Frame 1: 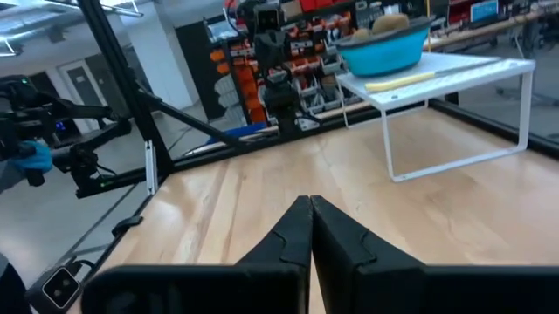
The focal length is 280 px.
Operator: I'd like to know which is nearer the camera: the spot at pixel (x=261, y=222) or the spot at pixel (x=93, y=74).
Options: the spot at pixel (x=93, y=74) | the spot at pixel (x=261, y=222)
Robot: the spot at pixel (x=261, y=222)
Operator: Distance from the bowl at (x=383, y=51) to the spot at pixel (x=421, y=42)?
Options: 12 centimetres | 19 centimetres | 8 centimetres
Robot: 8 centimetres
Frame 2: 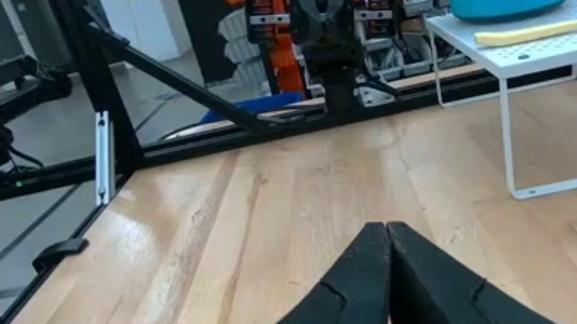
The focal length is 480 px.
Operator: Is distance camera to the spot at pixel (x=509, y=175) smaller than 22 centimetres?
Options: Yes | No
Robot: No
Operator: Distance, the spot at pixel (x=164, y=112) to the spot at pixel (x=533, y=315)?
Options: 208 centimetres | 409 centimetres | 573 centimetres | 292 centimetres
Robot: 409 centimetres
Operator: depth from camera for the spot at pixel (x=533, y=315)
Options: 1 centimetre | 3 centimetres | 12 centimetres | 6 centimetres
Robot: 6 centimetres
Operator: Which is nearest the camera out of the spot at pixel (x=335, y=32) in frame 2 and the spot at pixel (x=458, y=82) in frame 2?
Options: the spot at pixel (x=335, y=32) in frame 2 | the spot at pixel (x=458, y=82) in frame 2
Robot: the spot at pixel (x=335, y=32) in frame 2
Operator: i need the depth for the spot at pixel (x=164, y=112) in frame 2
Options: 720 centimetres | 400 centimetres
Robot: 400 centimetres
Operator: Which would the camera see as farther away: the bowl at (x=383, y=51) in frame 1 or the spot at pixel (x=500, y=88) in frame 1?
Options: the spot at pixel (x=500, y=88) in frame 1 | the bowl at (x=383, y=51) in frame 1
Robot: the spot at pixel (x=500, y=88) in frame 1
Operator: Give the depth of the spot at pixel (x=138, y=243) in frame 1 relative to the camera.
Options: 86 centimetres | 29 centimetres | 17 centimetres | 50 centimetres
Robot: 50 centimetres
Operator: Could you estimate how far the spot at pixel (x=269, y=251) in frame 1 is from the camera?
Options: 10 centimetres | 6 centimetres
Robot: 6 centimetres
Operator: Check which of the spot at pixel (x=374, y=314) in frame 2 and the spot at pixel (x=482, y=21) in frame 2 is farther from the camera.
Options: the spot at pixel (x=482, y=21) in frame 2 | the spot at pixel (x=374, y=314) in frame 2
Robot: the spot at pixel (x=482, y=21) in frame 2
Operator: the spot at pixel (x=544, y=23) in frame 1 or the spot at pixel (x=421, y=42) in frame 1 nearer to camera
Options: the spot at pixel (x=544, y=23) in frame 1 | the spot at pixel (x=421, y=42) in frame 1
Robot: the spot at pixel (x=421, y=42) in frame 1
